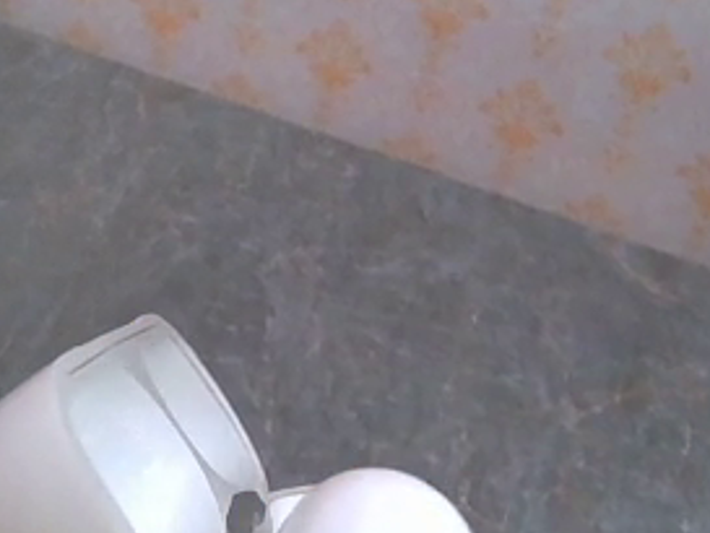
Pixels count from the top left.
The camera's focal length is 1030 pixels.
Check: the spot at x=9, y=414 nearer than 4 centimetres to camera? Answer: No.
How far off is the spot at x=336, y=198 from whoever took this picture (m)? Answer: ~0.639 metres.
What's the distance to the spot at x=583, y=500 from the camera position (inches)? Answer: ~17.4 inches.
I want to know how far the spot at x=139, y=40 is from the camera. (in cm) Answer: ~80.4 centimetres.
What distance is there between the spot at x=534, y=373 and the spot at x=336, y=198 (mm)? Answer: ~185 millimetres.
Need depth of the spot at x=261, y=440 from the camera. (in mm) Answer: ~432 millimetres.
